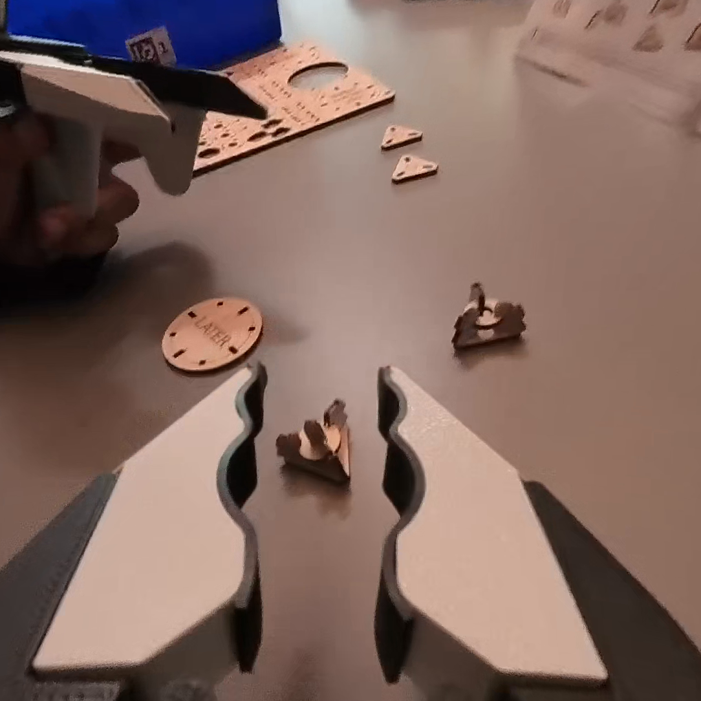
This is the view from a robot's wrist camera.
Need to know how much deeper the surface at [171, 8] is than the surface at [30, 116]. (Unit: inches) Just the number.
=> 10.7
What's the range from the camera to the surface at [346, 479]? (Unit: inches) Just the number.
=> 7.6
Distance of the surface at [377, 486] from camera < 4 inches?
=> no
So how far away from us is the surface at [568, 90] in this picture? (Unit: inches) Just the number.
=> 15.8
Find the distance between the surface at [295, 117] and the surface at [346, 479]. (Unit: inches) Just the number.
=> 13.1
